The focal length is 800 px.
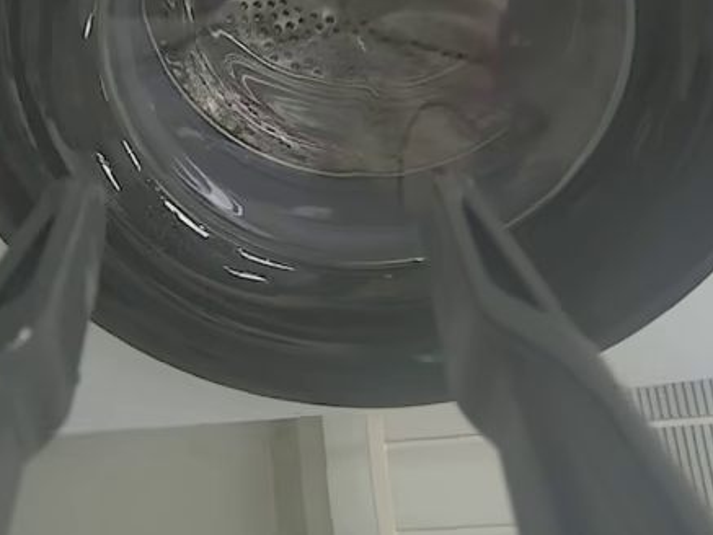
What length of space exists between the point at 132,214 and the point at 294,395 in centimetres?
17.4

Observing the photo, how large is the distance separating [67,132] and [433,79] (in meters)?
0.23

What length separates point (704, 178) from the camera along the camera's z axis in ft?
1.52

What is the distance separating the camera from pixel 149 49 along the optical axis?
49.1 cm

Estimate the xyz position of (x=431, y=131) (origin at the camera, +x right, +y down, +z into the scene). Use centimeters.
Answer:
(4.8, -8.9, 52.0)

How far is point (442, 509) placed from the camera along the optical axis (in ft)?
6.96

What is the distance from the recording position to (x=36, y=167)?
1.533 feet

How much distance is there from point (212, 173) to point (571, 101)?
0.24m

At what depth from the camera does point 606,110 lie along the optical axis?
46.7 cm

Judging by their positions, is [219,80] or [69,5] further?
[219,80]

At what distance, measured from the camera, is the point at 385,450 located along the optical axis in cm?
216.9

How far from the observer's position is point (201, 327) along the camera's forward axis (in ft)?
1.79

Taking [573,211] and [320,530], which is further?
[320,530]

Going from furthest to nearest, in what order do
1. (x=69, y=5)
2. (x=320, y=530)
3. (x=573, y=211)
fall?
1. (x=320, y=530)
2. (x=573, y=211)
3. (x=69, y=5)

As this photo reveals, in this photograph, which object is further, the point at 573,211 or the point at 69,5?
the point at 573,211

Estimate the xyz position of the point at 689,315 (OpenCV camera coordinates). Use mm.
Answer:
(228, 32, 578)

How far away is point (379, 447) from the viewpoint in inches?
85.47

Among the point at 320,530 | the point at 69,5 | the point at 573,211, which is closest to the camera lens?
the point at 69,5

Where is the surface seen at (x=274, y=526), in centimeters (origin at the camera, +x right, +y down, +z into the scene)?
(-18.1, 55.3, 181.4)

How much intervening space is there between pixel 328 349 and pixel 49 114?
0.788 feet

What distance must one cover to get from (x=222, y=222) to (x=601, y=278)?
0.806ft

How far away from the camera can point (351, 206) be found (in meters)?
0.57

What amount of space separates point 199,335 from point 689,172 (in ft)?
1.06
